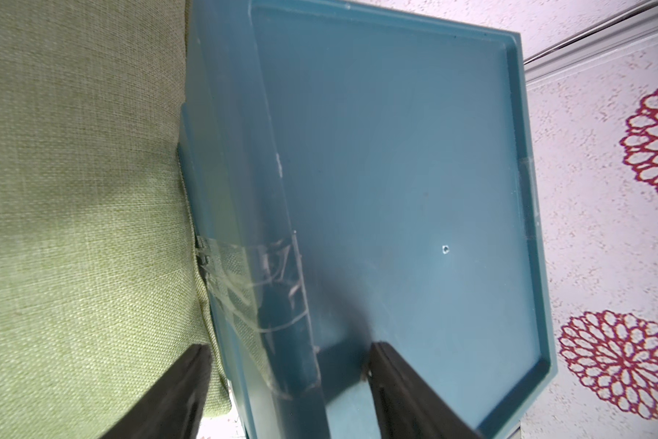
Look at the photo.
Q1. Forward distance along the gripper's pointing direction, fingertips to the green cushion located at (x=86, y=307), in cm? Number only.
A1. 3.7

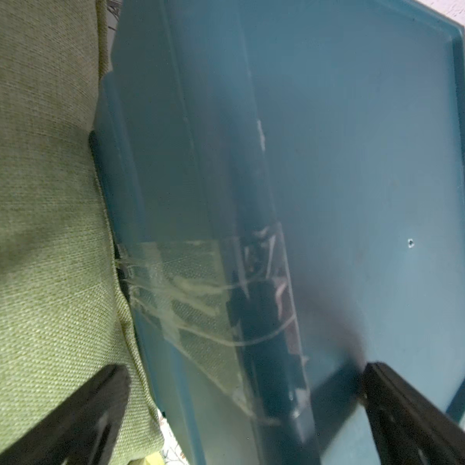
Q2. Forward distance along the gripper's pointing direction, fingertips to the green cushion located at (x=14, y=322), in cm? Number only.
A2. 2.5

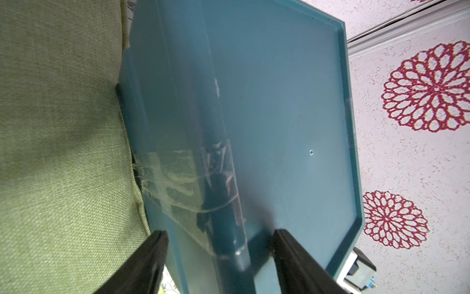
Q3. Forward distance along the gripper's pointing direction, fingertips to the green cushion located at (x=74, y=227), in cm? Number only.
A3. 2.2

